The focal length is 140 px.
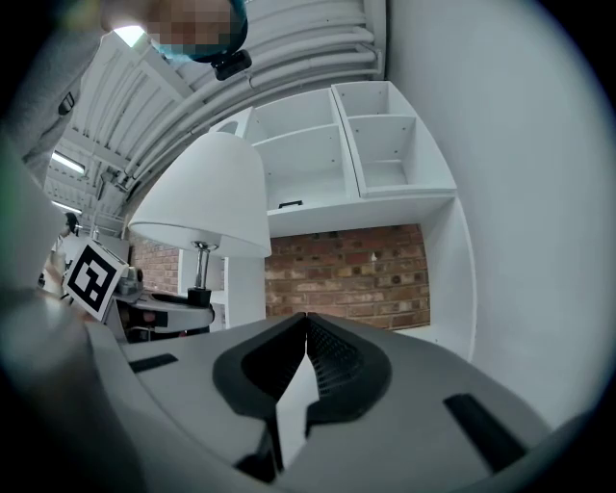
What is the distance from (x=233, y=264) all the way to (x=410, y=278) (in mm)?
692

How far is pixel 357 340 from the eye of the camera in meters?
0.07

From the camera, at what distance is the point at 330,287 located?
24.47 inches

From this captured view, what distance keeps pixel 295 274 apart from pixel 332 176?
49.2 cm

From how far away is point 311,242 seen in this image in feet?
2.23

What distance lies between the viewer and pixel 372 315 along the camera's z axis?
55.5 centimetres

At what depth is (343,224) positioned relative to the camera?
0.53 metres

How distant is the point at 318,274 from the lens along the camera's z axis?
0.65 metres

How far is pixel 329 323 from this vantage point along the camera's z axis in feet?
0.29

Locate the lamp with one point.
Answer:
[207,193]

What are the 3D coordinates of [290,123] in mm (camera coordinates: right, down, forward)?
(-101, -666, 666)

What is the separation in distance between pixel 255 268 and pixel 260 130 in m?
0.71

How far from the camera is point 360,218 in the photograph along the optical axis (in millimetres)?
464

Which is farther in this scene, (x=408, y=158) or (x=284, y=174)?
(x=284, y=174)

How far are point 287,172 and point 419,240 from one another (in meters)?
0.69

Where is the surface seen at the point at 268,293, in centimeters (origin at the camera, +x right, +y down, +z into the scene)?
(-20.0, 24.2, 68.6)

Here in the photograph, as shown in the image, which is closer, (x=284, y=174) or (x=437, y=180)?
(x=437, y=180)

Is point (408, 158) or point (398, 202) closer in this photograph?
point (398, 202)
